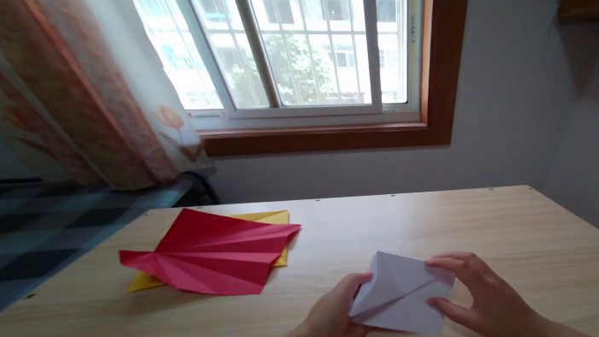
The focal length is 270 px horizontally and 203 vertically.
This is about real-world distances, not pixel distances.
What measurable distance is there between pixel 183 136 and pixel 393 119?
731 mm

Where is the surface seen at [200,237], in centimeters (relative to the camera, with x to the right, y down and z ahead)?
(-16.2, 16.2, 53.9)

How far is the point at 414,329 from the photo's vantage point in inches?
9.79

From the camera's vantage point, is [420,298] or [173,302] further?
[173,302]

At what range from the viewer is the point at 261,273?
41.5cm

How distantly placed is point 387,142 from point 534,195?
70.1 cm

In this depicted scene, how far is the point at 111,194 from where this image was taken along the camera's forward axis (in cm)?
112.4

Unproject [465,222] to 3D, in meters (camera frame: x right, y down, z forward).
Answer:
(0.309, 0.130, 0.452)

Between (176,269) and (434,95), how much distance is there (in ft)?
3.318

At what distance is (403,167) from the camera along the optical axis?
1180mm

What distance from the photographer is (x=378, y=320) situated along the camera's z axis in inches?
10.27

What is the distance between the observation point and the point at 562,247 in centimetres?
31.8

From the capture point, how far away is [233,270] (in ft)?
1.418

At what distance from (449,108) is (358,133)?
0.374 m

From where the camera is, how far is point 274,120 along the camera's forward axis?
1174mm

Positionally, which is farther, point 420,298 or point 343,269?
point 343,269

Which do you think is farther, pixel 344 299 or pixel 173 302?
pixel 173 302

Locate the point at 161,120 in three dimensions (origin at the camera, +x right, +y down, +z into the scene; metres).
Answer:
(-0.390, -0.180, 1.107)

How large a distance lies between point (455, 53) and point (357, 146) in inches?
21.82

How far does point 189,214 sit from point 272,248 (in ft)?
0.591

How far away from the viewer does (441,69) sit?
943 millimetres
